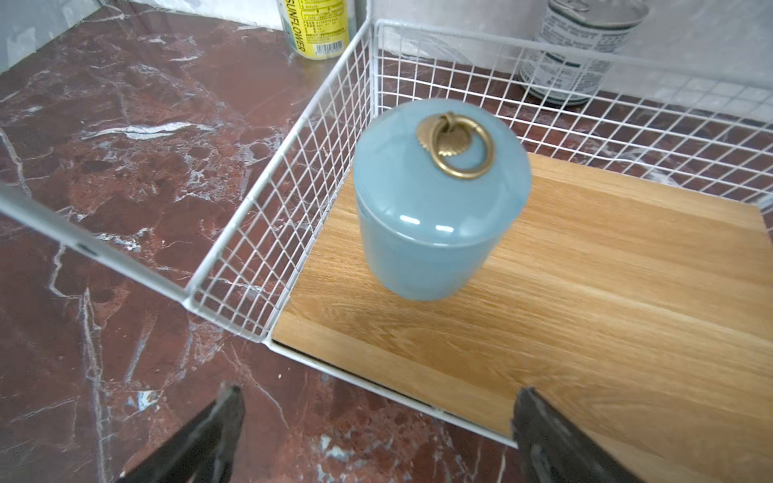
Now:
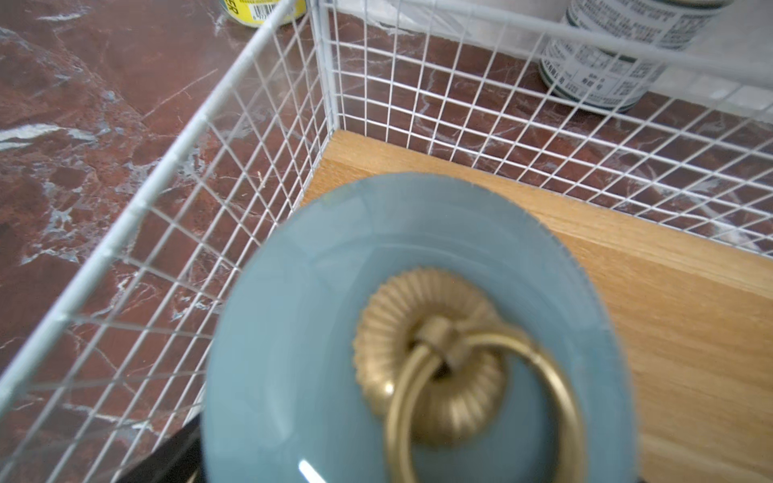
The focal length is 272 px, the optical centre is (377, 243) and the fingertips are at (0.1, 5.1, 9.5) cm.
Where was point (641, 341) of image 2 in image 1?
[588, 236]
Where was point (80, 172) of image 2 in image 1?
[206, 149]
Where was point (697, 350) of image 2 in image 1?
[628, 241]
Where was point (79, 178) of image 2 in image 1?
[206, 153]
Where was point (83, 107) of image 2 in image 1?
[205, 111]
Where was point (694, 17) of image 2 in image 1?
[611, 35]
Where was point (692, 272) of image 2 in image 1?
[626, 197]
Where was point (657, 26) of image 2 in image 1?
[588, 42]
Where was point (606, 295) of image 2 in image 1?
[562, 209]
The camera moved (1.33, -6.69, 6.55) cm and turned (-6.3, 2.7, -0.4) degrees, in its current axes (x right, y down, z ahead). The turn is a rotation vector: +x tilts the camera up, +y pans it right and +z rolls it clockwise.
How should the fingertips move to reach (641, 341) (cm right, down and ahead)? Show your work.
Same point in image 1: (588, 236)
Lens distortion: small
With the camera's turn undone = (588, 236) rotated by (6.3, -2.7, 0.4) degrees = (570, 208)
Disparity in y = 208 − 341 = -133 px
Pixels from centre = 208 − 243 = -35 px
Depth = (focal length × move down − pixels from centre × move ahead) / disparity = (272 × (-6.69) − (-35) × 6.55) / (-133) = (-1819.68 − (-229.25)) / (-133) = -1590.43 / (-133) = 12.0 cm
Right of the camera ≈ 11.7 cm
Down from the camera ≈ 4.0 cm
Offset = (right, down, depth) − fingertips = (11.7, 4.0, 12.0) − (0.1, 5.1, 9.5) = (11.6, -1.1, 2.5) cm
Would the fingertips close on that exact spot? no
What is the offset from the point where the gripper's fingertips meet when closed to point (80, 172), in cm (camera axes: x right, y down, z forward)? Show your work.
Same point in image 1: (206, 149)
Lens distortion: small
With the camera's turn undone = (206, 149) rotated by (6.3, -2.7, 0.4) degrees = (180, 109)
Disparity in x = 180 − 80 = 100 px
Pixels from centre = 180 − 377 = -197 px
Depth = (focal length × move right − pixels from centre × move ahead) / disparity = (272 × 1.33 − (-197) × 6.55) / 100 = (361.76 − (-1290.35)) / 100 = 1652.11 / 100 = 16.5 cm
Right of the camera ≈ -18.1 cm
Down from the camera ≈ -4.1 cm
Offset = (right, down, depth) − fingertips = (-18.1, -4.1, 16.5) − (0.1, 5.1, 9.5) = (-18.2, -9.2, 7.0) cm
Would the fingertips close on that exact spot? no
